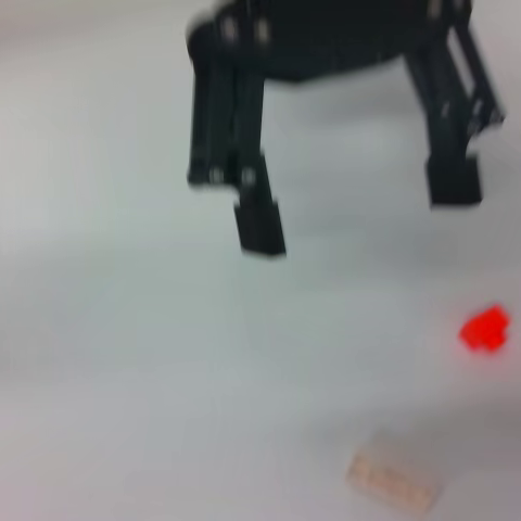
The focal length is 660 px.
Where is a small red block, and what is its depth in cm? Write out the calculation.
Pixel: (484, 331)
Edges: (471, 348), (505, 313)
Size in pixels = √((505 - 471)² + (348 - 313)²) = 49 px
True size ≈ 2.0 cm
Distance from the camera = focal length × true size / size in pixels = 660 × 2.0 / 49 = 26.9 cm
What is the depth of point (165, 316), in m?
0.300
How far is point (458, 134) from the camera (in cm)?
21.4
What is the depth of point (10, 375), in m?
0.295
